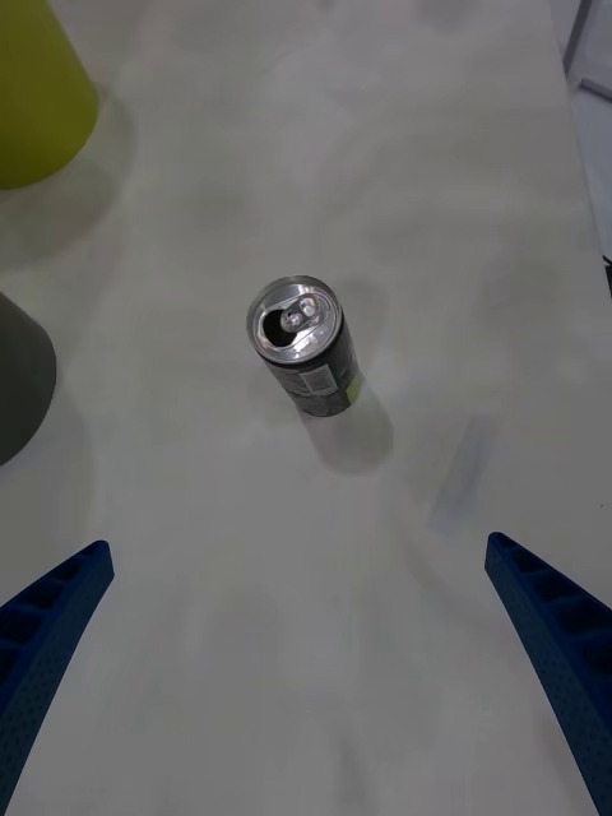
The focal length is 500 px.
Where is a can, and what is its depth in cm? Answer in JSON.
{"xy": [305, 335], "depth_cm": 26.6}
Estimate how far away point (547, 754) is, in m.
0.274
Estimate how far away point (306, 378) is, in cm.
28.3
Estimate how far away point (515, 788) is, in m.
0.272
